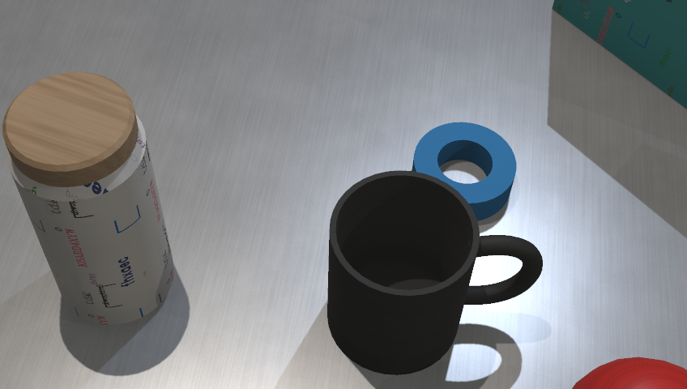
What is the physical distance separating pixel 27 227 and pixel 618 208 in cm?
34.0

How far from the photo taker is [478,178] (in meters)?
0.581

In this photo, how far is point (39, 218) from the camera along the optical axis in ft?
1.443

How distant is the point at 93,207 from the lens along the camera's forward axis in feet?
1.401

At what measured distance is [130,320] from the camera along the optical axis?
1.675ft

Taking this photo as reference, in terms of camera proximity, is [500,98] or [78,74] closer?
[78,74]

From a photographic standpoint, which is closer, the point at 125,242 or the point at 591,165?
the point at 125,242

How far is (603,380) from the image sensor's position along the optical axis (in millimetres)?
436

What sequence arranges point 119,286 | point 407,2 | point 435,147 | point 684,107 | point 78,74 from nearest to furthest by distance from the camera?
point 78,74, point 119,286, point 435,147, point 684,107, point 407,2

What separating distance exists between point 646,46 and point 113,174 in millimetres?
358

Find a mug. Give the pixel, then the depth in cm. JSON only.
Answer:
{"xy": [410, 254], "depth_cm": 53.4}

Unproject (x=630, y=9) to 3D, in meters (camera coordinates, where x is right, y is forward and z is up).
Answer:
(0.179, 0.609, 0.115)

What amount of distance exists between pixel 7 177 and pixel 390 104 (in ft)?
0.768

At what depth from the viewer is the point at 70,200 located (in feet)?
1.380

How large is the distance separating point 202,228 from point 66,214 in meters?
0.133

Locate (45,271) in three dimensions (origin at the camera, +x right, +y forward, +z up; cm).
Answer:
(-16.3, 53.6, -4.2)

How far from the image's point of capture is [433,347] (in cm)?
49.0

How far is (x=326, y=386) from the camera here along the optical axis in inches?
19.68
